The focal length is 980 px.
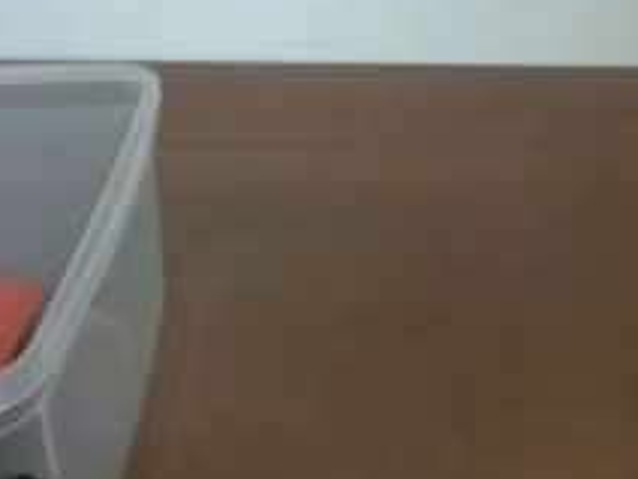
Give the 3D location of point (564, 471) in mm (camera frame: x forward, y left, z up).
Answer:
(329, -84, -79)

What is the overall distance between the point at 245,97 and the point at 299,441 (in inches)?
11.37

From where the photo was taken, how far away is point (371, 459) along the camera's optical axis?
13.50 inches

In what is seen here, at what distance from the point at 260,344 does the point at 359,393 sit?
0.050 metres

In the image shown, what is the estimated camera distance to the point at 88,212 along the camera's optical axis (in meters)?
0.407

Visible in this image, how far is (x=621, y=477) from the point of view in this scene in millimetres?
323

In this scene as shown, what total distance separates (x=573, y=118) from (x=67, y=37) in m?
0.324

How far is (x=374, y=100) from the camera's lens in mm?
583

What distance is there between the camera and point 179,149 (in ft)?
1.786

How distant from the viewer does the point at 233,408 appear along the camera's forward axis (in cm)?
37.2

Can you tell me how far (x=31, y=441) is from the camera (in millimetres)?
251

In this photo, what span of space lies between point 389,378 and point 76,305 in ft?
0.488

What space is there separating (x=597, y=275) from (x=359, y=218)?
0.118 m

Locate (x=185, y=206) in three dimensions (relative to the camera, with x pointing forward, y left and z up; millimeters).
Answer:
(494, 62, 17)

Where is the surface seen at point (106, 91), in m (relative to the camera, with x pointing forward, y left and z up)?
(0.380, 0.076, 0.055)

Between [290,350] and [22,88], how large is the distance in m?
0.139

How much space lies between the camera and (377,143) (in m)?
0.538

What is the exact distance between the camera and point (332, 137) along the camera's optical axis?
54.8 centimetres
